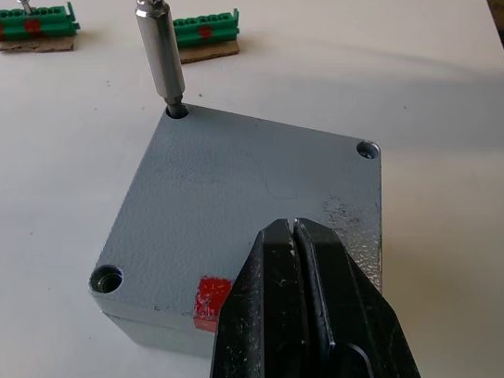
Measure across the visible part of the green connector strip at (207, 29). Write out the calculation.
Actual size ≈ 1.6 cm
Edges: (205, 16), (210, 43)
Size in the image = √((210 − 205)² + (43 − 16)²) = 27 px
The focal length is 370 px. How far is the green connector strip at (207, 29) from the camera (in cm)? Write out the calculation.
Distance from the camera = focal length × actual size / size in the image = 370 × 1.6 / 27 = 21.9 cm
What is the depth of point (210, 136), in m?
0.12
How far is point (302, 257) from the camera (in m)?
0.09
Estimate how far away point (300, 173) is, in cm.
11.7
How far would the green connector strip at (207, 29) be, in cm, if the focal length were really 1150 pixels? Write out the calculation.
Distance from the camera = focal length × actual size / size in the image = 1150 × 1.6 / 27 = 68.1 cm
